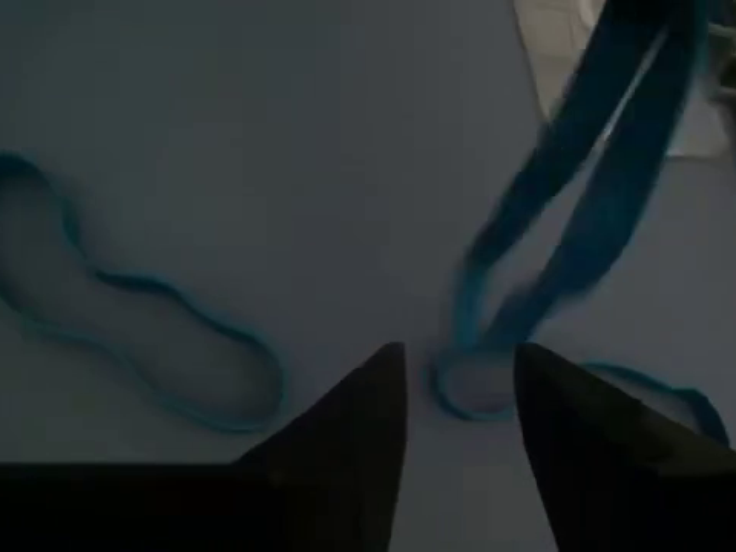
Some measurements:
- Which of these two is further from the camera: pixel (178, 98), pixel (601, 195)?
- pixel (178, 98)
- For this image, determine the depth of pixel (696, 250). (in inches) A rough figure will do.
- approx. 11 in
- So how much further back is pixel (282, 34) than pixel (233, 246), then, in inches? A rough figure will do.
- approx. 2 in
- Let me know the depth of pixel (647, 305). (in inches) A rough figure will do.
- approx. 11 in
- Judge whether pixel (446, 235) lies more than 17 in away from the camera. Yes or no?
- no
